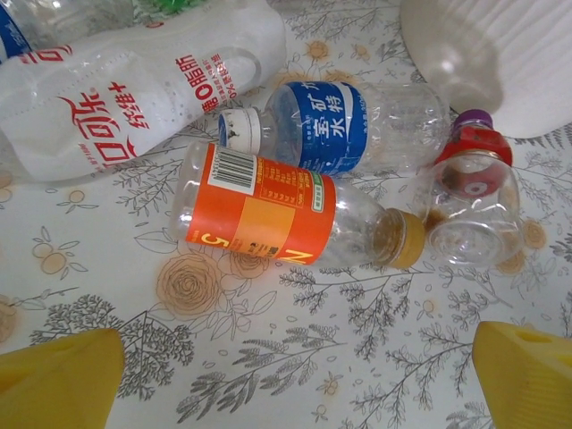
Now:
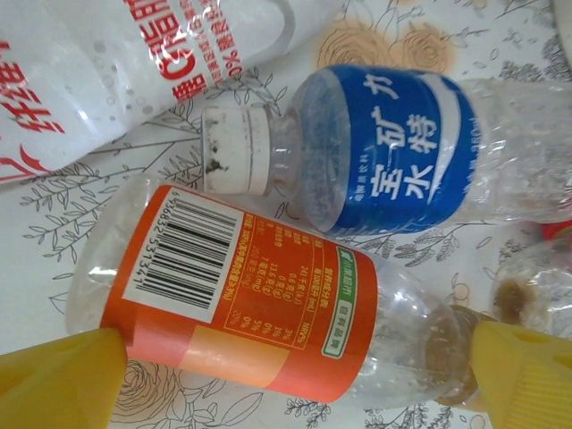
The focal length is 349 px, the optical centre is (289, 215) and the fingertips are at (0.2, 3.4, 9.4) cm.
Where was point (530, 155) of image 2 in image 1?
[396, 112]
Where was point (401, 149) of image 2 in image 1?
[325, 111]
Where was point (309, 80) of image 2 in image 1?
[274, 92]
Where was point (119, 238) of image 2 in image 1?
[196, 167]
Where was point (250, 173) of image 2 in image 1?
[251, 138]
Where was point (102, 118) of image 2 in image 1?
[168, 120]
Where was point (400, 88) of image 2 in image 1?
[320, 86]
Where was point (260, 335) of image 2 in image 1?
[278, 200]
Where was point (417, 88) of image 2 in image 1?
[328, 85]
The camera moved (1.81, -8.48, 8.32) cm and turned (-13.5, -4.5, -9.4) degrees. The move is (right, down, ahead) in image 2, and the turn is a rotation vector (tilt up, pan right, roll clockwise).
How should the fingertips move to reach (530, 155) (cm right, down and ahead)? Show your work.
In image 1: (396, 112)
Lens distortion: small
Without the rotation = (396, 112) rotated by (13.5, 4.5, 9.4) degrees = (465, 34)
Disparity in y = 34 - 155 = -121 px
Pixels from centre = 34 - 215 = -181 px
Depth = (focal length × move down - pixels from centre × move ahead) / disparity = (349 × (-8.48) - (-181) × 8.32) / (-121) = (-2959.52 - (-1505.92)) / (-121) = -1453.6 / (-121) = 12.0 cm
Right of the camera = (x - centre x) × depth / focal length = (530 - 289) × 12.0 / 349 = 8.3 cm
Down from the camera = (y - centre y) × depth / focal length = (155 - 215) × 12.0 / 349 = -2.1 cm
From the fingertips = (right, down, depth) - fingertips = (8.3, -2.1, 12.0) - (0.2, 3.4, 9.4) = (8.1, -5.5, 2.6) cm
Between the fingers? no
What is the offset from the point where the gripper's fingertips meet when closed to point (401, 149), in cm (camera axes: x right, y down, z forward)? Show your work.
In image 1: (325, 111)
Lens distortion: small
Without the rotation = (325, 111) rotated by (13.5, 4.5, 9.4) degrees = (384, 22)
Disparity in y = 22 - 149 = -127 px
Pixels from centre = 22 - 215 = -193 px
Depth = (focal length × move down - pixels from centre × move ahead) / disparity = (349 × (-8.48) - (-193) × 8.32) / (-127) = (-2959.52 - (-1605.76)) / (-127) = -1353.76 / (-127) = 10.7 cm
Right of the camera = (x - centre x) × depth / focal length = (401 - 289) × 10.7 / 349 = 3.4 cm
Down from the camera = (y - centre y) × depth / focal length = (149 - 215) × 10.7 / 349 = -2.0 cm
From the fingertips = (right, down, depth) - fingertips = (3.4, -2.0, 10.7) - (0.2, 3.4, 9.4) = (3.2, -5.4, 1.3) cm
Between the fingers? no
